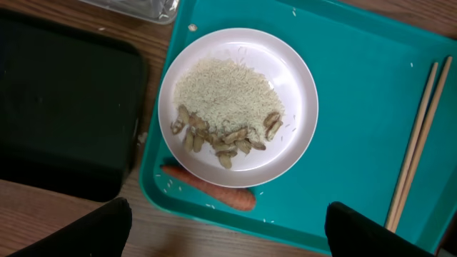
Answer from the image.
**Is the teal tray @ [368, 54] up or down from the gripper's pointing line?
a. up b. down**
a

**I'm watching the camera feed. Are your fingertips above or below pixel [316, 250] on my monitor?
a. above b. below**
a

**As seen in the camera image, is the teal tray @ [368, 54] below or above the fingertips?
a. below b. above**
b

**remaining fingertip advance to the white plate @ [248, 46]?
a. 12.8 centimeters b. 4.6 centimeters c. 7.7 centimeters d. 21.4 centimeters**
d

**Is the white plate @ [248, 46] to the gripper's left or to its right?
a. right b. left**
a

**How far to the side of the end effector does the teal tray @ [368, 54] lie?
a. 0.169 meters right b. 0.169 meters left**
a

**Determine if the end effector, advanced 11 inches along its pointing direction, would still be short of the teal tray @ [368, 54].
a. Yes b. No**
b

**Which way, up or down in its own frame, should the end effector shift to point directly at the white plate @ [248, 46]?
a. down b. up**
b

